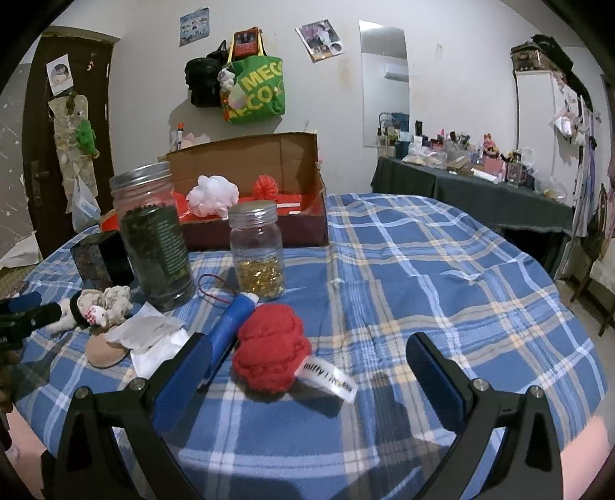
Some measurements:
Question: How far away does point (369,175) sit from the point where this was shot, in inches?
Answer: Its depth is about 51.6 in.

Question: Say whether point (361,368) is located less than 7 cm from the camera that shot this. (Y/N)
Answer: N

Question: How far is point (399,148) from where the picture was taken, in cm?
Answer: 106.7 cm or so.

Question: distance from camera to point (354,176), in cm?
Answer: Roughly 131.3 cm from the viewpoint.

